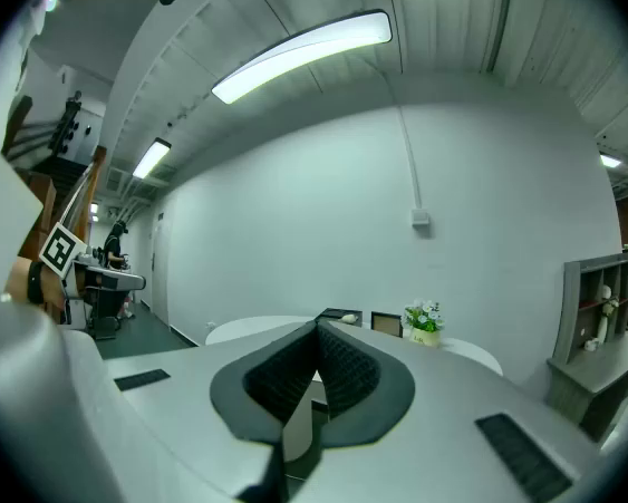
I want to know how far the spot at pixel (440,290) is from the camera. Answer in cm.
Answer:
76.5 centimeters
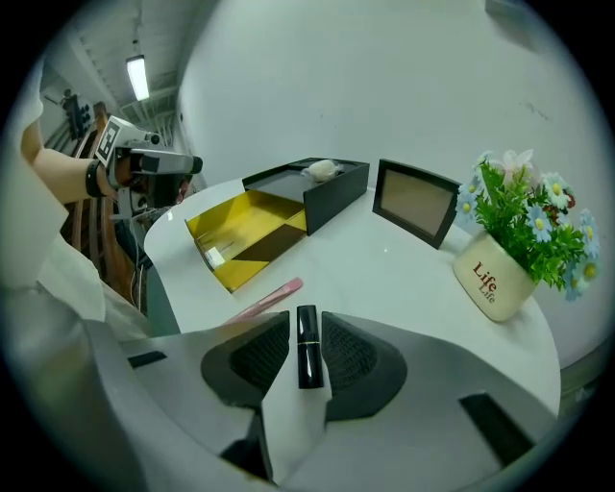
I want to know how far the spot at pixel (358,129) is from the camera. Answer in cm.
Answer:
34.6 centimeters
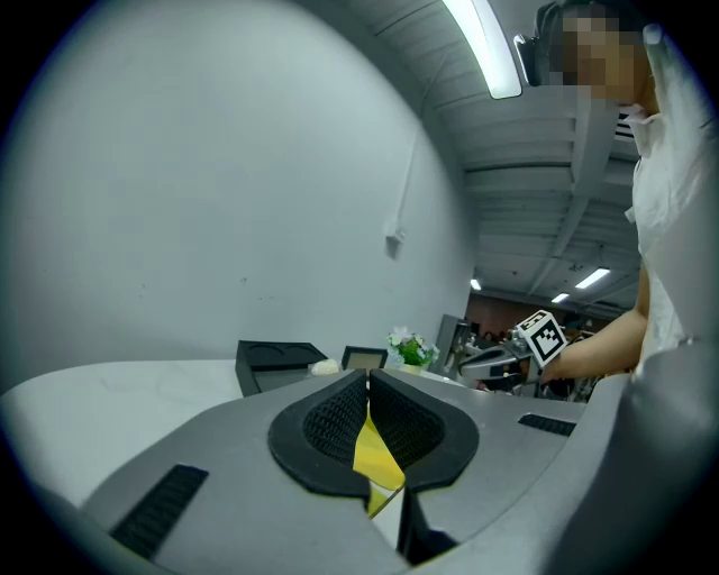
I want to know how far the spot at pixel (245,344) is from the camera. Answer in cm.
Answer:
33.3 centimeters
